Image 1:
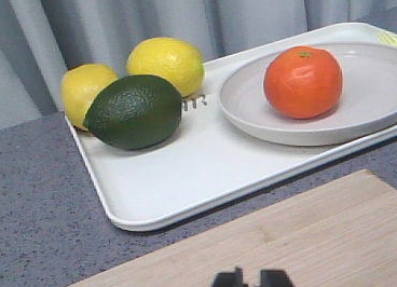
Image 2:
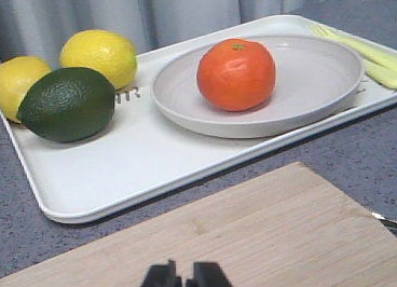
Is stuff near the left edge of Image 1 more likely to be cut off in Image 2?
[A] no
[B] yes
B
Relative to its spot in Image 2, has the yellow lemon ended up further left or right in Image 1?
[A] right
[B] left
A
